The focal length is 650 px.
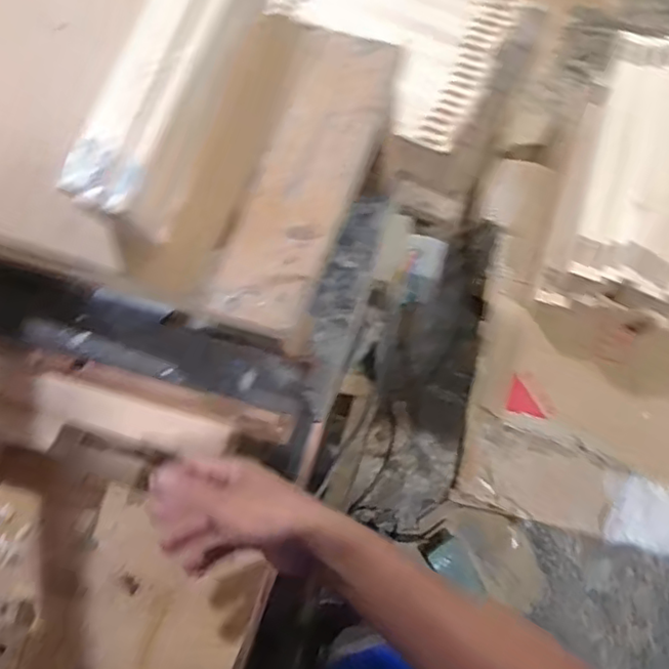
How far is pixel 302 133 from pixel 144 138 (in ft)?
0.51

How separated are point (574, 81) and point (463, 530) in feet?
3.08

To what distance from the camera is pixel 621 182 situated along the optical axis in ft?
2.53

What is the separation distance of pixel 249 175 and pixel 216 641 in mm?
436

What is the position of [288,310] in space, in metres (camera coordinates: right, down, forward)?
(-0.040, -0.020, 0.586)

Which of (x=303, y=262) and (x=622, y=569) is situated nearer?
(x=303, y=262)

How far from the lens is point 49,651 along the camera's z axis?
0.61m

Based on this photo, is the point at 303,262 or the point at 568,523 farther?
the point at 568,523

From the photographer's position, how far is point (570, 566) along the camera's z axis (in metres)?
1.38

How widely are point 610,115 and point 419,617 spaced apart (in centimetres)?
66.5

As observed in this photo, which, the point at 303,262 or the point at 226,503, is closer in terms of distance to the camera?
the point at 226,503

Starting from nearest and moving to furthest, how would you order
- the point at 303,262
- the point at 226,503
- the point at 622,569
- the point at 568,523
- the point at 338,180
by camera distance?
the point at 226,503 < the point at 303,262 < the point at 338,180 < the point at 568,523 < the point at 622,569

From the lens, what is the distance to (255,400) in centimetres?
62.1

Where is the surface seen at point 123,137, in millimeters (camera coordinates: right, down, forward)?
(-168, -157, 551)

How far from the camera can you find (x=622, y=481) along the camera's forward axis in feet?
2.54

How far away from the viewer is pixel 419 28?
47.67 inches

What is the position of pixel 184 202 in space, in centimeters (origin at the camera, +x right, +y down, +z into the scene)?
(-13.4, -11.8, 60.8)

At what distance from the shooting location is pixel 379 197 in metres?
0.85

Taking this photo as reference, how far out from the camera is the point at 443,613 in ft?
1.45

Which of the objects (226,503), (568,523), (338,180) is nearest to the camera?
(226,503)

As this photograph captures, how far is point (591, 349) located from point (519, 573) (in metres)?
0.71

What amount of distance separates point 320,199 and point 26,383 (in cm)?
33.1

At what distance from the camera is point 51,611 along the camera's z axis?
24.54 inches
